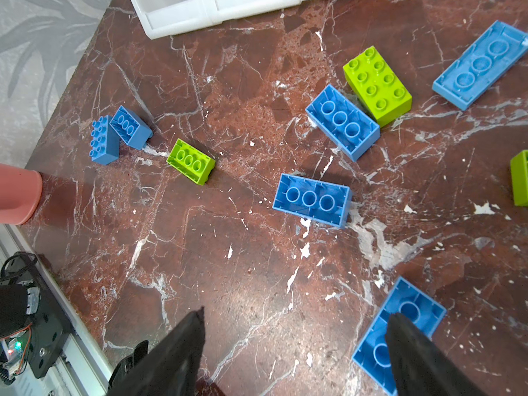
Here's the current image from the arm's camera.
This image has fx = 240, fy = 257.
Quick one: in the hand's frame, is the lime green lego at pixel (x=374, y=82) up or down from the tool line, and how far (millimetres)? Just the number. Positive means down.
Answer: -71
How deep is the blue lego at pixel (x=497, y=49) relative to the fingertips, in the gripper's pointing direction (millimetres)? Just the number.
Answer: 147
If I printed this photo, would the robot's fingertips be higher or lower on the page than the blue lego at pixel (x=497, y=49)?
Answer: lower
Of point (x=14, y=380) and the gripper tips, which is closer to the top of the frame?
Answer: the gripper tips
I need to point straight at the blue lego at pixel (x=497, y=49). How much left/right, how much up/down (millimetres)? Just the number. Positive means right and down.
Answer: (164, -94)
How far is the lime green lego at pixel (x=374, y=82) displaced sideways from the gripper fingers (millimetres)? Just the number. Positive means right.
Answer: 76
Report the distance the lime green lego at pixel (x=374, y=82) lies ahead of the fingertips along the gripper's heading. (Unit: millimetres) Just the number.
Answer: 164
